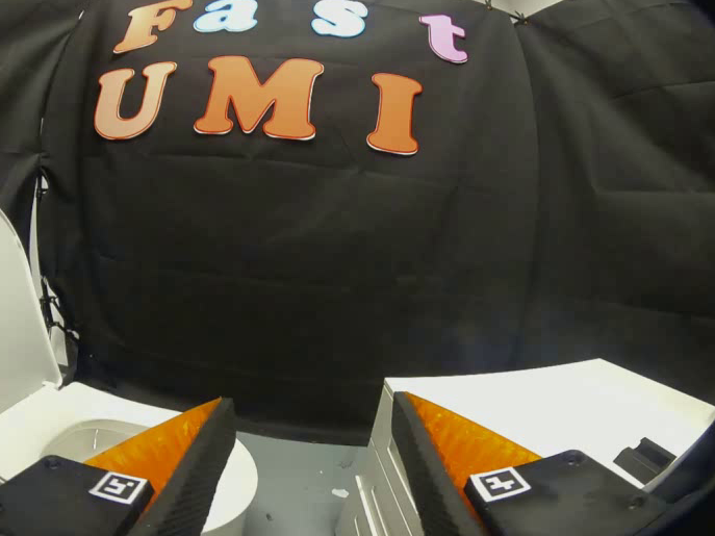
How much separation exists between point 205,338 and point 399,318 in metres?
0.69

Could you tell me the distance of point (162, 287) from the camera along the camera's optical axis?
1.03 meters

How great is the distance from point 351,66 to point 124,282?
1.21 metres

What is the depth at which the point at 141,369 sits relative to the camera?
1.12 m

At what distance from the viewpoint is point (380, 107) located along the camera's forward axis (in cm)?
98.4

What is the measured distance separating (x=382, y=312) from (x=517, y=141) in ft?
2.92

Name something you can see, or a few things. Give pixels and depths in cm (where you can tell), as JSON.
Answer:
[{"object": "white ceramic toilet", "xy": [58, 425]}, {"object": "black cloth wall", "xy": [308, 243], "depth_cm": 104.2}, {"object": "white flat-topped desk", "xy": [579, 403]}, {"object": "small square black-and-white marker", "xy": [119, 487]}]

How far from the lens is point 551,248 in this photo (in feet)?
3.85

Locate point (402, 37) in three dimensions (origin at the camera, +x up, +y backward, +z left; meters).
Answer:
(0.956, -0.934, -0.199)

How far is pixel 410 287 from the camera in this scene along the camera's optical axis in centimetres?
111.9

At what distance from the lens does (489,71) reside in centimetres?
100.9

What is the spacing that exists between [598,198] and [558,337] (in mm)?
716

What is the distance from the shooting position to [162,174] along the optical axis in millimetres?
948

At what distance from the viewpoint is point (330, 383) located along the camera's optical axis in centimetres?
115.9

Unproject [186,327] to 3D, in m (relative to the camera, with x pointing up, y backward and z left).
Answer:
(-0.250, -1.072, 0.603)
